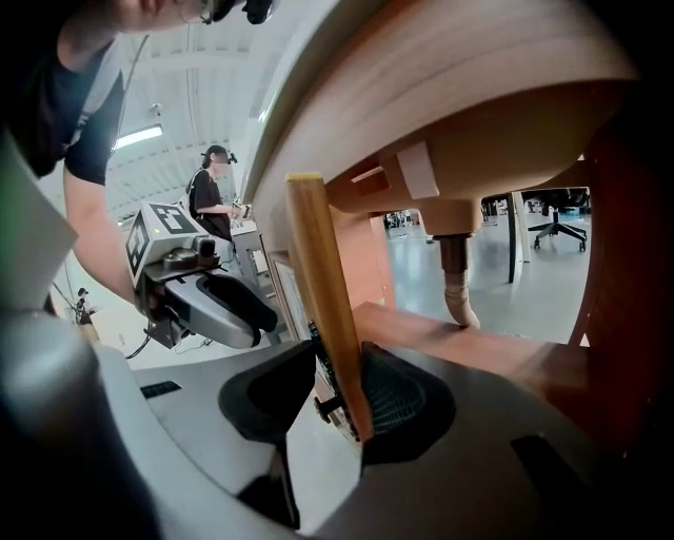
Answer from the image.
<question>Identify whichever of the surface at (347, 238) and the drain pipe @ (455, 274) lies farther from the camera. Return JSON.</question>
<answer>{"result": "surface at (347, 238)"}</answer>
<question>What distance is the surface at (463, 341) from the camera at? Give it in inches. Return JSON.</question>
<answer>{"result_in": 9.5}</answer>
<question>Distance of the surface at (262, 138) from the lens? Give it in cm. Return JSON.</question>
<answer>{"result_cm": 12.6}</answer>
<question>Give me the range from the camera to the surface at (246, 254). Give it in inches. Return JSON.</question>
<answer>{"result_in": 32.1}</answer>
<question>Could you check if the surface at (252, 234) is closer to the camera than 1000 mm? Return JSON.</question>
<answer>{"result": true}</answer>
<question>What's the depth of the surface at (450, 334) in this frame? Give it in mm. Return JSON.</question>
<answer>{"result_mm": 271}</answer>
